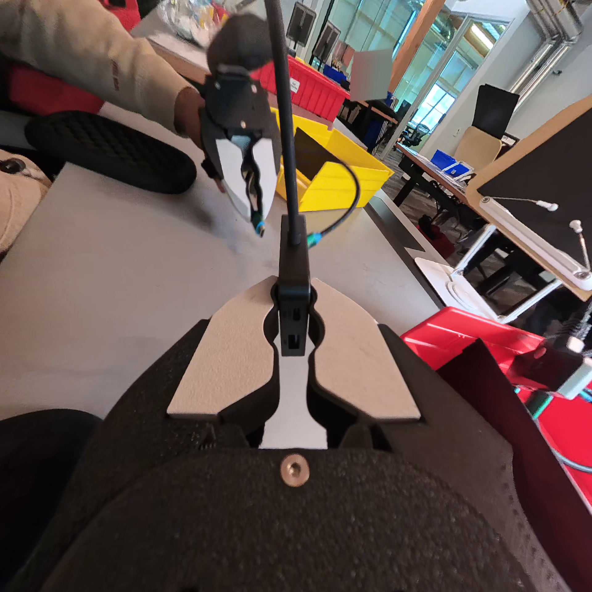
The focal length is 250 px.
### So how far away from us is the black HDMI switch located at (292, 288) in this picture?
10.1 cm

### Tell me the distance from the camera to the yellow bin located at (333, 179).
44.9 cm

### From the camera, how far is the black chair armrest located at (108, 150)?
31.5 cm

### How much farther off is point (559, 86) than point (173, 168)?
320.6 cm

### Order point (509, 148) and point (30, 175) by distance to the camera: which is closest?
Point (30, 175)

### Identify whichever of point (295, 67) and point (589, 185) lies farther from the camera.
Point (295, 67)

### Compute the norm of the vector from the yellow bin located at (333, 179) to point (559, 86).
558.8 cm

